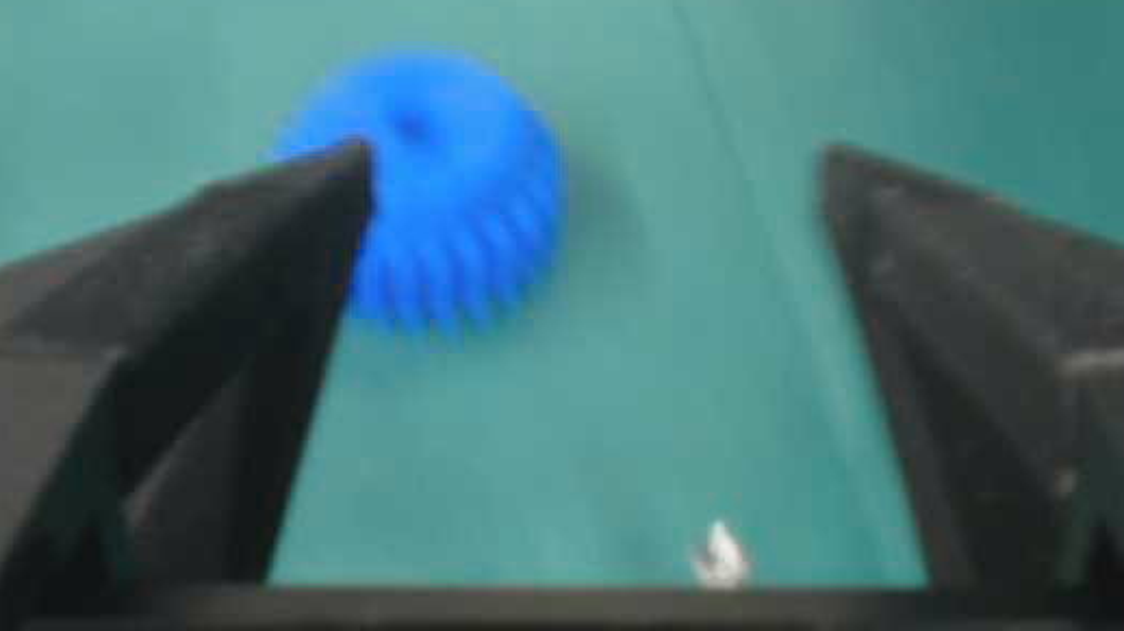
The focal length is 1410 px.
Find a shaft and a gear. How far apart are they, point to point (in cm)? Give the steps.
Shaft: pixel (723, 554), depth ≈ 32.8 cm
Gear: pixel (432, 183), depth ≈ 36.5 cm
Gap across the image ≈ 11.1 cm
Depth gap = 36.5 - 32.8 = 3.7 cm
Distance = sqrt(gap across the image^2 + depth gap^2) = sqrt(11.1^2 + 3.7^2) = 11.7 cm
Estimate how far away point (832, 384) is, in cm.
36.8
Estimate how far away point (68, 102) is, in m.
0.45
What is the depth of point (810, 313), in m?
0.39
